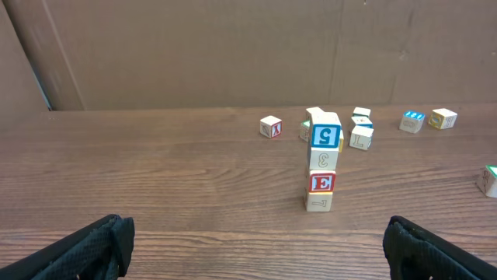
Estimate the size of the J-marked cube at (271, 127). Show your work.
Real size ≈ 4.1 cm
Opposite edges: (271, 116), (271, 138)
Size in the image = 138 - 116 = 22 px
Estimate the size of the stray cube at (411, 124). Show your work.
Real size ≈ 4.1 cm
Opposite edges: (409, 132), (415, 111)
Size in the image = √((415 - 409)² + (132 - 111)²) = 22 px
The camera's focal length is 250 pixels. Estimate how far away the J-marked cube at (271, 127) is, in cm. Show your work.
Depth = focal length × real size / size in the image = 250 × 4.1 / 22 = 46.6 cm
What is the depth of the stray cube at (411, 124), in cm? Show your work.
Depth = focal length × real size / size in the image = 250 × 4.1 / 22 = 46.6 cm
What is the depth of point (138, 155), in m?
0.448
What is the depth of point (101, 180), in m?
0.390
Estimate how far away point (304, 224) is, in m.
0.303
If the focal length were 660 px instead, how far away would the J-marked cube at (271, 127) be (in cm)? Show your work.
Depth = focal length × real size / size in the image = 660 × 4.1 / 22 = 123.0 cm
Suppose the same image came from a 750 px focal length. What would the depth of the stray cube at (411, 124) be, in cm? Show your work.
Depth = focal length × real size / size in the image = 750 × 4.1 / 22 = 139.8 cm
